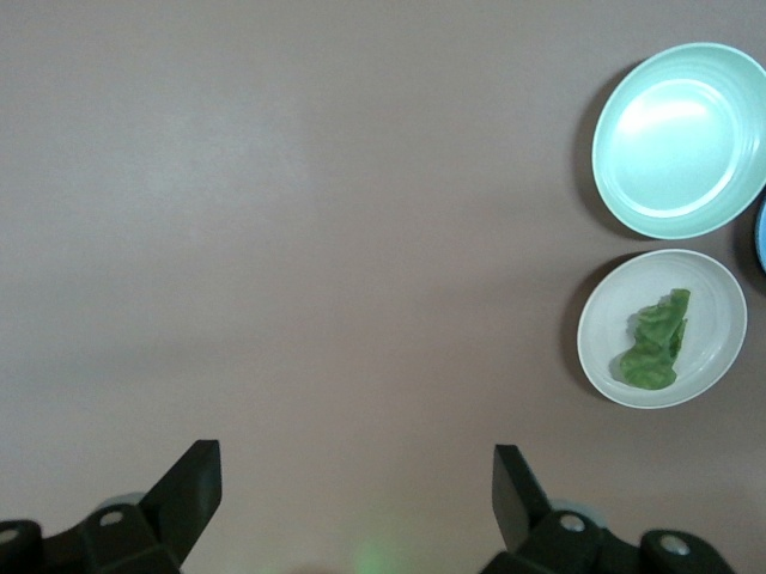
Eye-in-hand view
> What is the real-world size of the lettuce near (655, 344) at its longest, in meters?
It's 0.107 meters long.
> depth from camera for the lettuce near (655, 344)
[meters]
About 0.530 meters from the camera.
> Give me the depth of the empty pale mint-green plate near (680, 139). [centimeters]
Estimated at 50.1 centimeters.
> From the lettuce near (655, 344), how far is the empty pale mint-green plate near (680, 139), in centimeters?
That's roughly 23.0 centimeters.
